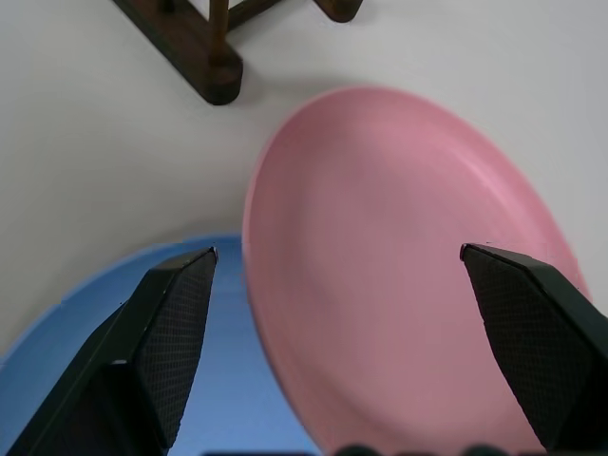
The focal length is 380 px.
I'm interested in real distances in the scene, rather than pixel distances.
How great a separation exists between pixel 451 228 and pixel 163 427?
19.0 centimetres

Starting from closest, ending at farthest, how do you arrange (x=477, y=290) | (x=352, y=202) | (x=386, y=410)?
1. (x=477, y=290)
2. (x=386, y=410)
3. (x=352, y=202)

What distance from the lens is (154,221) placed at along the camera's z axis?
0.574ft

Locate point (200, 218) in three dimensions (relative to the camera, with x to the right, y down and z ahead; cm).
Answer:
(-4.7, -0.4, 17.8)

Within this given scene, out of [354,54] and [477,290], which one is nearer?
[477,290]

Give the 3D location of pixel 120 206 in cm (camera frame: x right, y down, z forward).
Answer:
(-8.3, -1.0, 17.4)

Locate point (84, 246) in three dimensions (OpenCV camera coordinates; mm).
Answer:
(-95, 8, 165)

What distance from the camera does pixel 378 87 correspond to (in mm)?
195

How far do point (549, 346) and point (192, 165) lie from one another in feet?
0.534

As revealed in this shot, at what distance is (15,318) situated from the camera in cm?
14.9

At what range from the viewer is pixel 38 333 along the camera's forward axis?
0.451ft

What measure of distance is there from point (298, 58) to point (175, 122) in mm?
83

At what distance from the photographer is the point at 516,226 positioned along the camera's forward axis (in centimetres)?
22.5

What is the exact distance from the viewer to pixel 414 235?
204 mm

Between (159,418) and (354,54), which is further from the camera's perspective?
(354,54)

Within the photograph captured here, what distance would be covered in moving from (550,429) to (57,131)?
0.210 meters

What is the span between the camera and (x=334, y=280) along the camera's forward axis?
170 mm

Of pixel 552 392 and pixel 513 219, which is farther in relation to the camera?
pixel 513 219

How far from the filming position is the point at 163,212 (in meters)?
0.177

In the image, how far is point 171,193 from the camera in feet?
0.592

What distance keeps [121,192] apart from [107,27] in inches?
3.60

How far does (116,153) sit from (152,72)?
0.049 meters

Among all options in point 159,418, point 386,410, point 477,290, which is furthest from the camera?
point 386,410
